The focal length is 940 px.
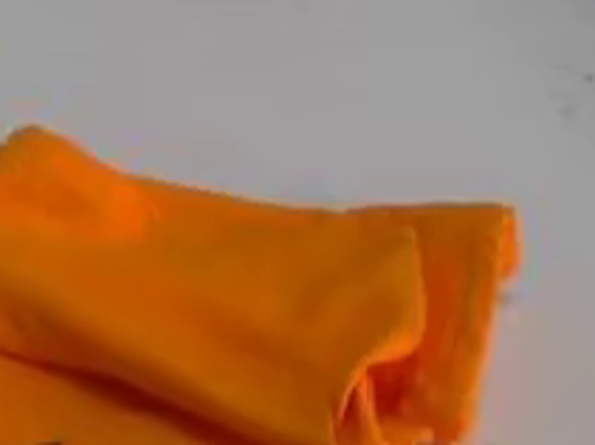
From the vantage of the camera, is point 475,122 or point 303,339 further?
point 475,122

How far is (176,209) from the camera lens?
33.3cm

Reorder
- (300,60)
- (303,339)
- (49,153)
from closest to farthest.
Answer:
(303,339) → (49,153) → (300,60)

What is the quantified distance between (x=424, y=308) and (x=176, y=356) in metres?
0.084

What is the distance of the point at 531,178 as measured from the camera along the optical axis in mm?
430

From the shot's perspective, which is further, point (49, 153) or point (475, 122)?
point (475, 122)

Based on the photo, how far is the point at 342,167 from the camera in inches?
15.60

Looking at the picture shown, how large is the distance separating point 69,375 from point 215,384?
4.6 centimetres

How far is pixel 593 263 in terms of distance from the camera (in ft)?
1.294

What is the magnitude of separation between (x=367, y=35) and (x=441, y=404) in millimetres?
250

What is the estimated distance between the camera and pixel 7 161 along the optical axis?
31.4 centimetres

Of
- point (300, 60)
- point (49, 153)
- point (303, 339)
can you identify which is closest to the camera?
point (303, 339)

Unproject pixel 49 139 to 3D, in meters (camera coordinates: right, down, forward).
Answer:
(-0.088, -0.029, 0.322)

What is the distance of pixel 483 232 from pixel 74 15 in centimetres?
22.0

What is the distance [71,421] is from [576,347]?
18.9 cm

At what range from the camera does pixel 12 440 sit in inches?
9.90

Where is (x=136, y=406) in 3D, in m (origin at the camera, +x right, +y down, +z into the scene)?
(-0.048, 0.055, 0.271)

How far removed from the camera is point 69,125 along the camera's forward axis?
0.367 m

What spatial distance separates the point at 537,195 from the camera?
0.422m

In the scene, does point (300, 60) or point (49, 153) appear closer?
point (49, 153)

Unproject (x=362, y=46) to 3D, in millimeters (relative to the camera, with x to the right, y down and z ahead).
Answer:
(31, -88, 480)

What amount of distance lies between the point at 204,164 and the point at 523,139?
0.540ft

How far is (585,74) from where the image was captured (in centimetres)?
52.4
